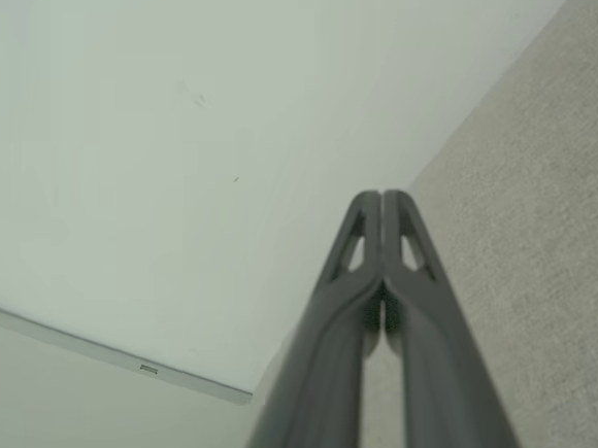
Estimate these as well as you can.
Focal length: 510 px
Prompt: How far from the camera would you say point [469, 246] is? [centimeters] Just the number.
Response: 32.7

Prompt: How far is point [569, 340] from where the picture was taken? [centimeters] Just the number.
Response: 21.3

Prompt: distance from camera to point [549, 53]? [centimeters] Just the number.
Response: 33.2

